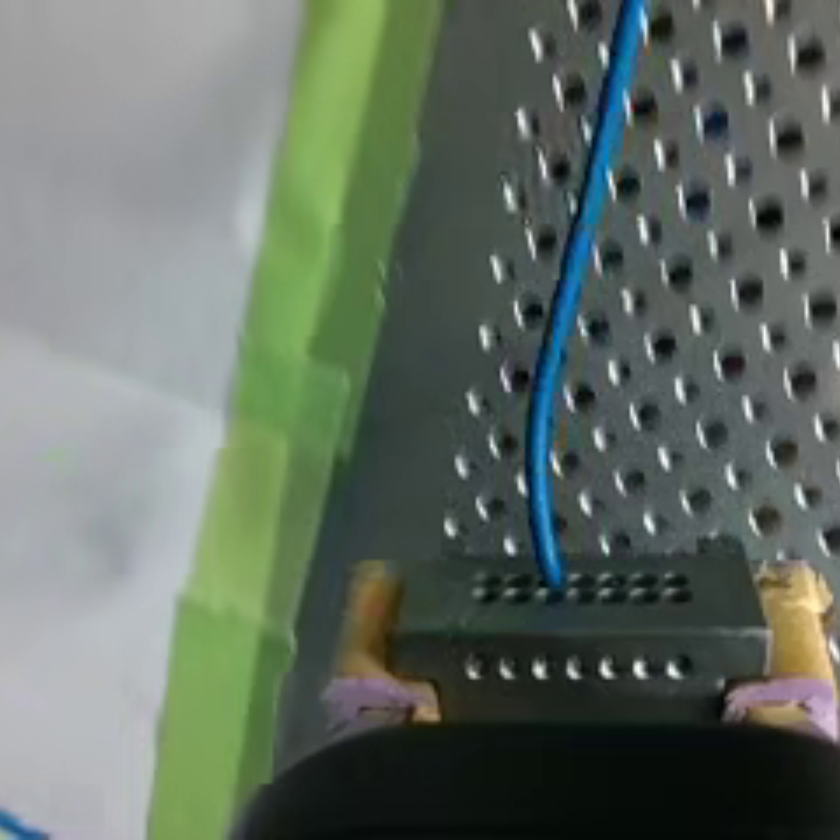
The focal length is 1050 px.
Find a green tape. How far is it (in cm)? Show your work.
Position in the image: (316, 302)
Endpoints: (233, 406), (353, 432)
Size in the image = sqrt((353 - 233)**2 + (432 - 406)**2) = 123 px
Physical size ~ 3.9 cm
Distance from the camera = focal length * physical size / size in the image = 1050 * 3.9 / 123 = 33.3 cm
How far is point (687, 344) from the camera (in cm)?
28.1
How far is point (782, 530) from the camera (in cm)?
28.9
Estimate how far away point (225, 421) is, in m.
0.32
